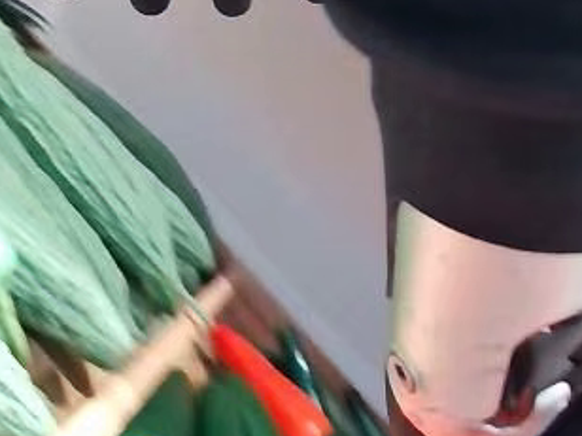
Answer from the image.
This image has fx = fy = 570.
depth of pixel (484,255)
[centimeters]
Looks like 8.9 centimeters.
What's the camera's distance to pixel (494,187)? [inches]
It's about 3.2 inches away.
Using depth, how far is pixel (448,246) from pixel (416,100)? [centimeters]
About 2.5 centimeters, straight-line.
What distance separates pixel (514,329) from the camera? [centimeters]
Estimated at 10.0 centimeters.
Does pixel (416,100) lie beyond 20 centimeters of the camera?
no
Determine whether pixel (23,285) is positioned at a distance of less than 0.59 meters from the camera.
yes
